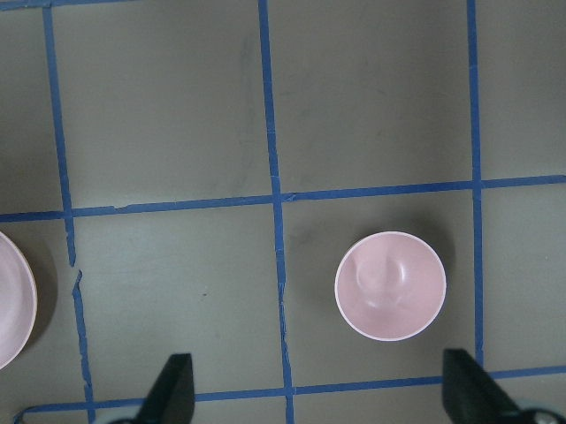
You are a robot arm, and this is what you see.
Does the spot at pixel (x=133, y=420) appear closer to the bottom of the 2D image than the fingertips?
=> yes
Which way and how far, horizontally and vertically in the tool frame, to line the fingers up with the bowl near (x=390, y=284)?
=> right by 10.9 cm, then down by 5.9 cm
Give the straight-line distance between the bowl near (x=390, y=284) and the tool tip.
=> around 33.9 cm
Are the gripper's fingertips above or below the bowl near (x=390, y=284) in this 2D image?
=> below
